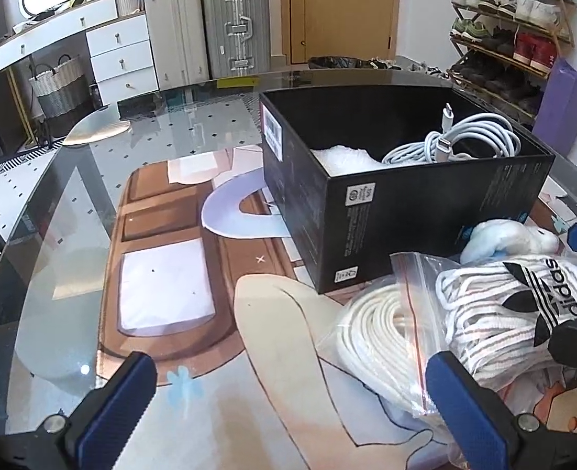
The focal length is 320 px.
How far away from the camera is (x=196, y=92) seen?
47.2 centimetres

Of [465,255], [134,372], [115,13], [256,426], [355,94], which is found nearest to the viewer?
[134,372]

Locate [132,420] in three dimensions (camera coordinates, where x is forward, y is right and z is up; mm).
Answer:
(82, -51, -59)

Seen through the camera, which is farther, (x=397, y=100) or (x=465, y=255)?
(x=397, y=100)

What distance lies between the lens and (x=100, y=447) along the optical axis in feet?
0.201

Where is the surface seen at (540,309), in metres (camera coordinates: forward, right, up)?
(0.110, 0.114, -0.031)

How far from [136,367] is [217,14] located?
1.797 metres

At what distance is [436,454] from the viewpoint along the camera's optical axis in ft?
0.346

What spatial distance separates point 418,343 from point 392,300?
2.4cm

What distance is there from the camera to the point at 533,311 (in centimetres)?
11.0

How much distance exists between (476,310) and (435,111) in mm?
198

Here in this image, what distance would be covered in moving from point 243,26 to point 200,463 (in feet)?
6.001

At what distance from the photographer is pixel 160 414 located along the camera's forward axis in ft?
0.400

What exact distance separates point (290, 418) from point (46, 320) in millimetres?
163

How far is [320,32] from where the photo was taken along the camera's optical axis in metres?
2.012

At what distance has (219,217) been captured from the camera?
22.1 centimetres

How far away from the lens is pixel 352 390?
0.435 feet

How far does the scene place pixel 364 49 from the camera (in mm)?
2175

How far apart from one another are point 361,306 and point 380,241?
1.41 inches

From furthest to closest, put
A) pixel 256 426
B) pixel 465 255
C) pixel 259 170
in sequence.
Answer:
1. pixel 259 170
2. pixel 465 255
3. pixel 256 426

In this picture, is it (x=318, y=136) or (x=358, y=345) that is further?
(x=318, y=136)

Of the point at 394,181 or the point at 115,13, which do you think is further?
the point at 115,13

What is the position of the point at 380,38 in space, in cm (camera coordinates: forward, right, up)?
(212.6, 71.6, 156.3)
